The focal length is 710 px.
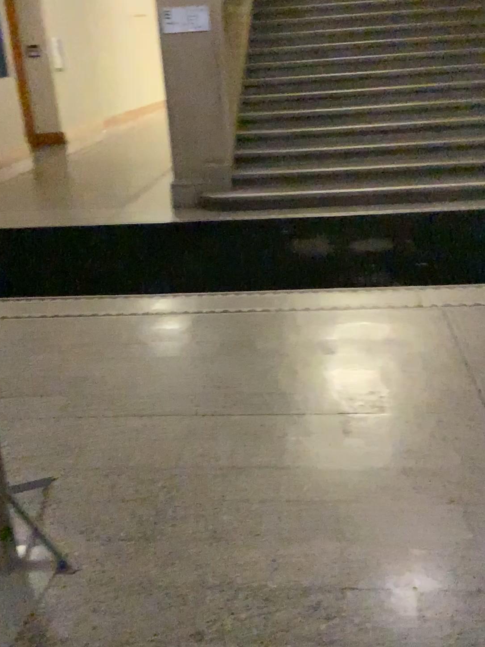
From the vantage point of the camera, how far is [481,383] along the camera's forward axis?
3.06 meters

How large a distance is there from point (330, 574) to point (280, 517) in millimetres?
307

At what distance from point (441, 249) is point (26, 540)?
11.6ft

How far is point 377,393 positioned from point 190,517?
3.56ft

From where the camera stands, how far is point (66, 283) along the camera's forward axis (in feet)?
15.7

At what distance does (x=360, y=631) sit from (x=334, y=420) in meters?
1.10

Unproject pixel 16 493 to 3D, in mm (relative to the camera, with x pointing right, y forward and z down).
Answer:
(-794, 2526, 598)

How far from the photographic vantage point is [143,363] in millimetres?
3534

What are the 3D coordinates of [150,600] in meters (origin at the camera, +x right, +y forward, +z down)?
(-0.26, 2.02, 0.78)

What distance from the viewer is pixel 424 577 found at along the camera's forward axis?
2.01m

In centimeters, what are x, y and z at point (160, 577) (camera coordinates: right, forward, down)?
(-24, 210, 74)

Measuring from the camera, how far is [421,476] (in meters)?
2.47

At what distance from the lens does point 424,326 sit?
12.1 feet

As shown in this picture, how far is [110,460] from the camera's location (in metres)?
2.71

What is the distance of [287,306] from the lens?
163 inches

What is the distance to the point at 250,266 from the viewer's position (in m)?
4.88
